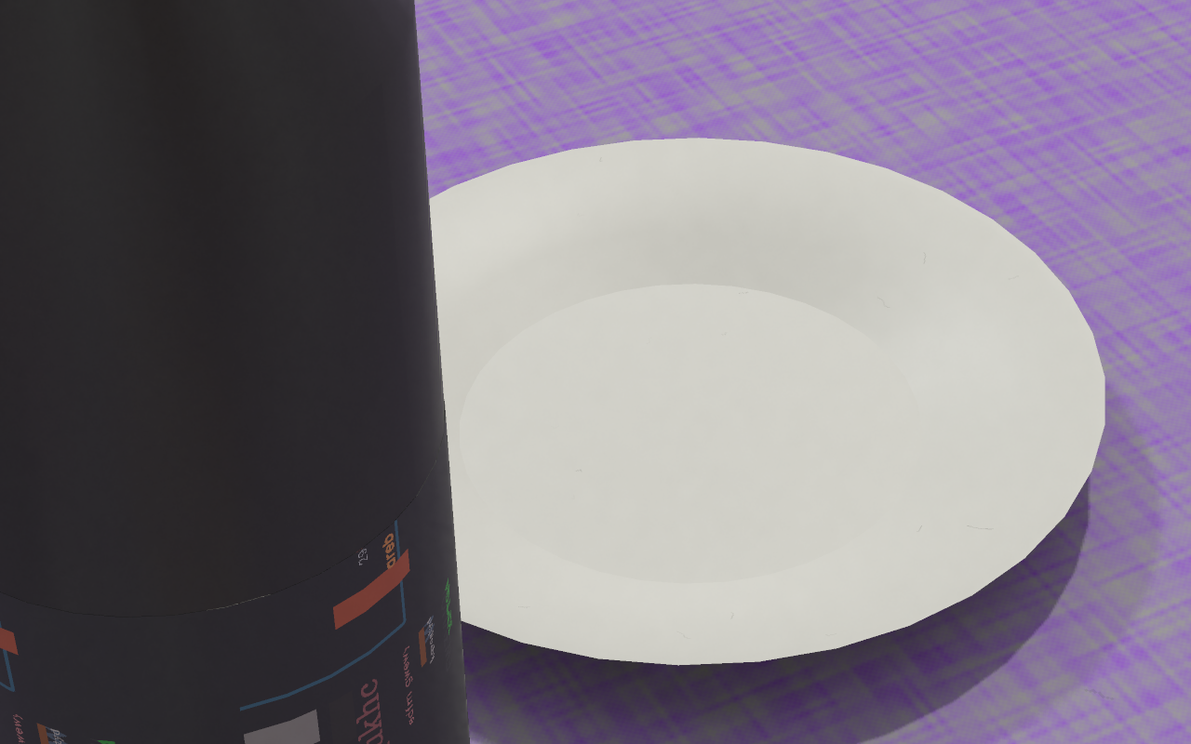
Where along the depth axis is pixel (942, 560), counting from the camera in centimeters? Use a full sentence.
The estimated depth of pixel (942, 560) from the camera is 64.2 cm.

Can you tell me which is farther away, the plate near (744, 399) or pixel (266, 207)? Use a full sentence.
Measured from the camera, the farther of the plate near (744, 399) and pixel (266, 207) is the plate near (744, 399).

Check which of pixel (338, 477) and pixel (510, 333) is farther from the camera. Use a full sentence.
Measured from the camera, the farther of pixel (338, 477) and pixel (510, 333) is pixel (510, 333).

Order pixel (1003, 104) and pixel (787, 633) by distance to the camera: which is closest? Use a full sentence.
For pixel (1003, 104) versus pixel (787, 633), closer to the camera is pixel (787, 633).

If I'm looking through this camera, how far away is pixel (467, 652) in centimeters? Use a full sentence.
From the lens, pixel (467, 652) is about 64.5 cm away.

